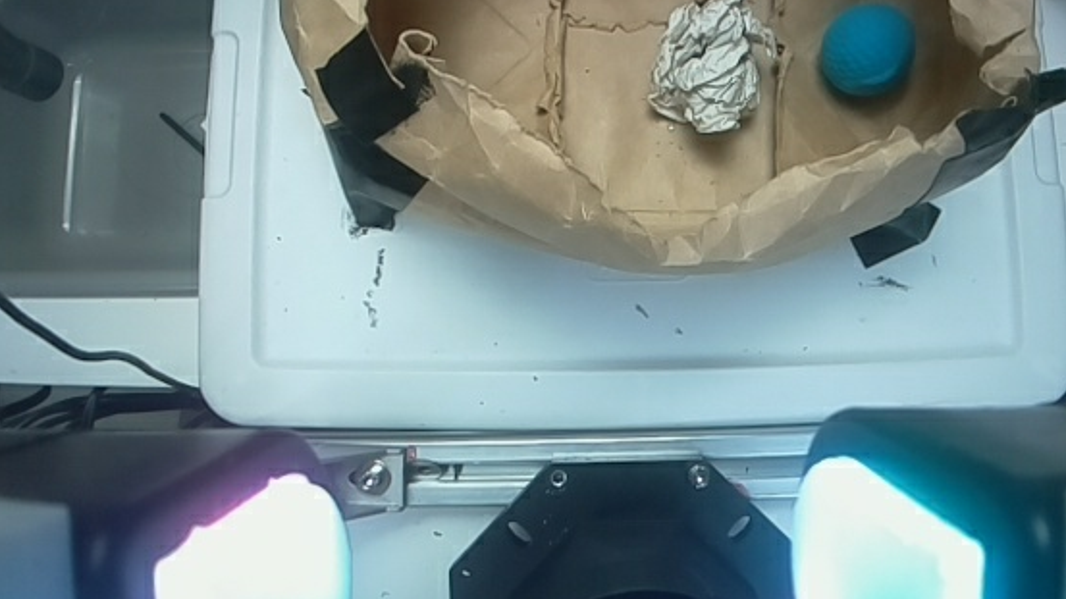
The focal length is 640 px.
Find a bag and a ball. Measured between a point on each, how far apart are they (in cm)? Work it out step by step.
Bag: at (538, 160), depth ~ 17.9 cm
Ball: at (868, 47), depth ~ 26.8 cm
Difference across the image ~ 15.4 cm
Depth difference = 26.8 - 17.9 = 8.9 cm
Straight-line distance = sqrt(difference across the image**2 + depth difference**2) = sqrt(15.4**2 + 8.9**2) = 17.8 cm
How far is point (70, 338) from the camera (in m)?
0.302
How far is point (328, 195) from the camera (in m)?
0.301
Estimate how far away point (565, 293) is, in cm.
29.2
